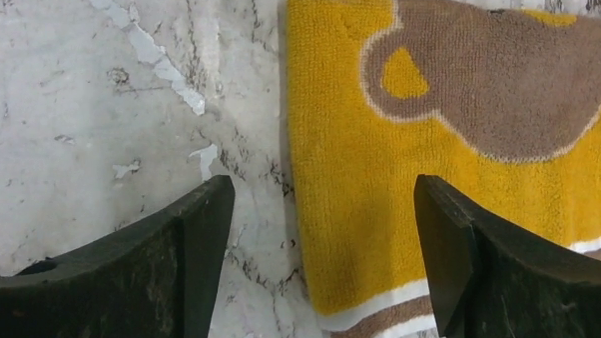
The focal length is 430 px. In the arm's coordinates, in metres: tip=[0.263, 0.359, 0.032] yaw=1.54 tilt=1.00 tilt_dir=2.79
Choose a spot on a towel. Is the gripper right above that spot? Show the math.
Towel: pixel (559, 109)
Where the gripper would land: (315, 182)
Offset right in the picture ~ 0.119 m
Offset up in the picture ~ 0.030 m
Picture right, in the arm's axes = (cos(yaw), sin(yaw)) = (cos(1.54), sin(1.54)) = (0.031, 1.000)
Picture up, in the arm's axes = (-sin(yaw), cos(yaw)) = (-1.000, 0.031)
Move = offset right * picture right + offset up * picture up = 0.119 * (0.031, 1.000) + 0.030 * (-1.000, 0.031) = (-0.026, 0.120) m
New position = tip + move = (0.263, 0.359) + (-0.026, 0.120) = (0.237, 0.479) m
Length of the move = sqrt((-0.026)**2 + 0.120**2) = 0.123 m
Lined up (within 0.02 m)? 0.123 >= 0.02, so no
